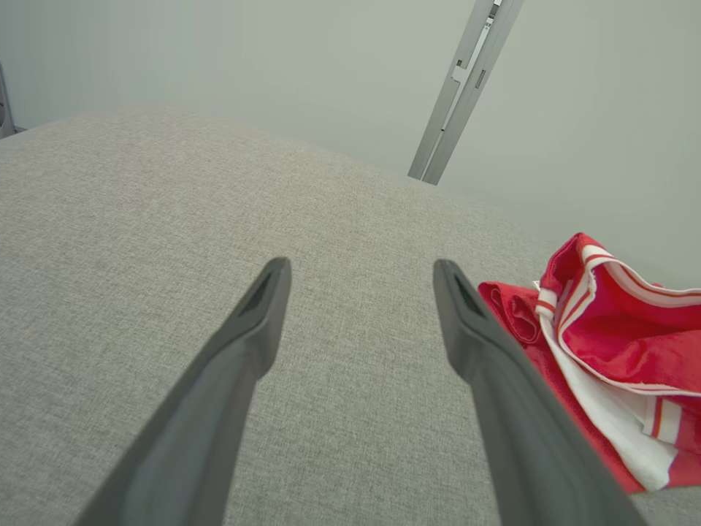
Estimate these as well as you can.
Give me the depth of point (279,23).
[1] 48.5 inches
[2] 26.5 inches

[2]

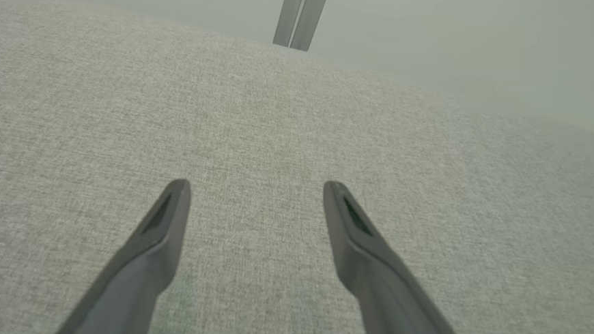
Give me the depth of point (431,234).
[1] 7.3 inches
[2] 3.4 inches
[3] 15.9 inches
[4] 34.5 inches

[1]

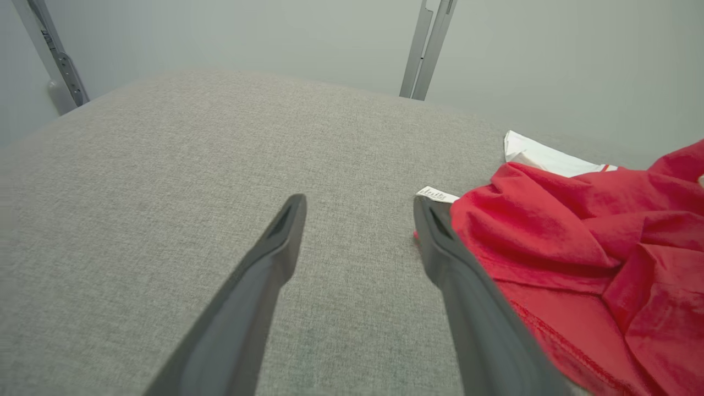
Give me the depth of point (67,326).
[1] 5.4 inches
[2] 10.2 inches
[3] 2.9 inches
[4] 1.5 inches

[1]

